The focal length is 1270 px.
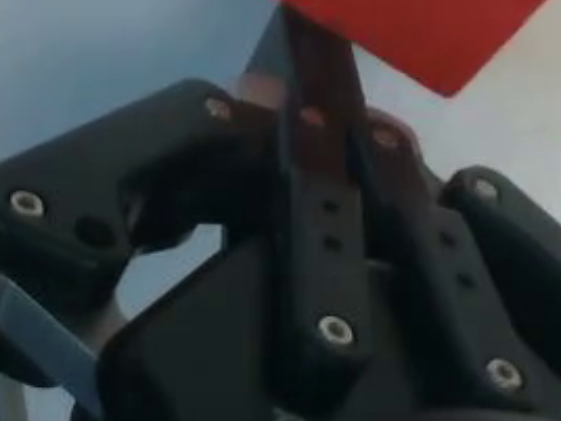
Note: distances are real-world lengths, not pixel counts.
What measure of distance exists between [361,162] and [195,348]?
0.05m

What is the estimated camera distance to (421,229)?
0.547 ft

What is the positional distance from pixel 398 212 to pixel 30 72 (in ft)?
0.56

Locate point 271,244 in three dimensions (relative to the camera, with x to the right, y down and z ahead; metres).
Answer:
(-0.001, 0.004, 0.164)

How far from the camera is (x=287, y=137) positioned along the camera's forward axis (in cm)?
18.4

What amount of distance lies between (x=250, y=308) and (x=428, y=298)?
2.1 centimetres

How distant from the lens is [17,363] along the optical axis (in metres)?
0.16

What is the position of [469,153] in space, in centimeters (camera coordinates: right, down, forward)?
(4.4, -1.3, 30.9)

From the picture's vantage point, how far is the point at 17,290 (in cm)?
15.0

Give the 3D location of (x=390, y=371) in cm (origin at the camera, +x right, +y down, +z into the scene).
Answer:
(1.2, 1.8, 14.6)

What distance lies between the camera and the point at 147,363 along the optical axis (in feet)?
0.45

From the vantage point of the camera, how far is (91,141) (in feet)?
0.56

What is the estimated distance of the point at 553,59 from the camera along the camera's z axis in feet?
0.97

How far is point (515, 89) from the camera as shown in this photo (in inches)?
11.81

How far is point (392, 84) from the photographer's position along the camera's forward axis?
1.026 ft
